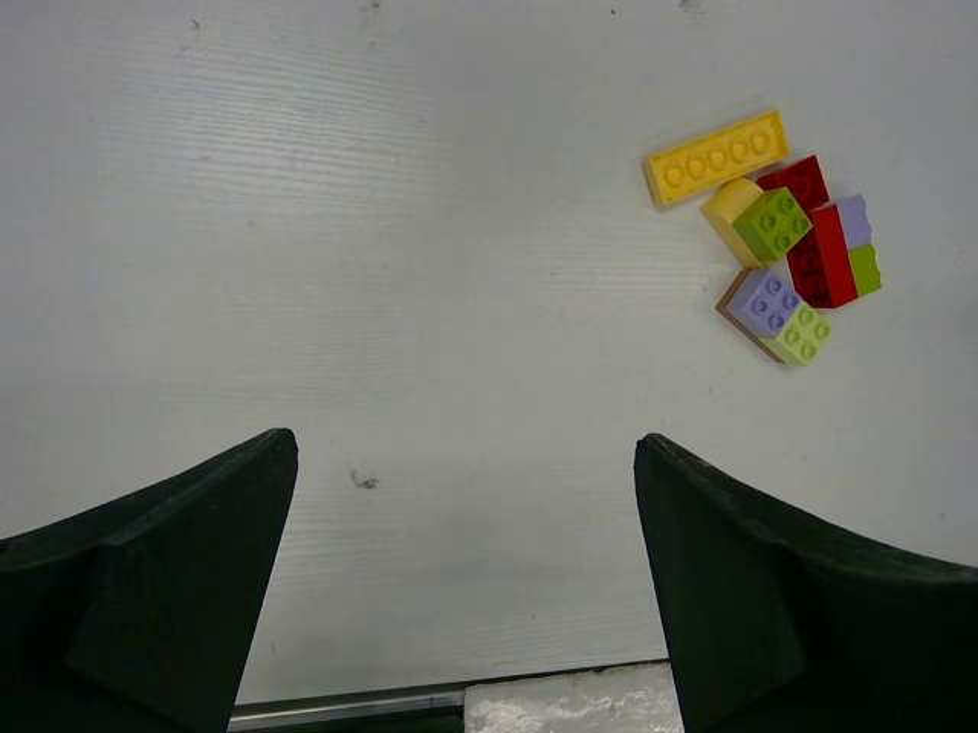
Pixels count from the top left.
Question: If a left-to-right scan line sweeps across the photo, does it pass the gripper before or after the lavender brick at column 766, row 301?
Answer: before

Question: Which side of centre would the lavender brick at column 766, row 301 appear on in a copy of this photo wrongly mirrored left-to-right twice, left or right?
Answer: right

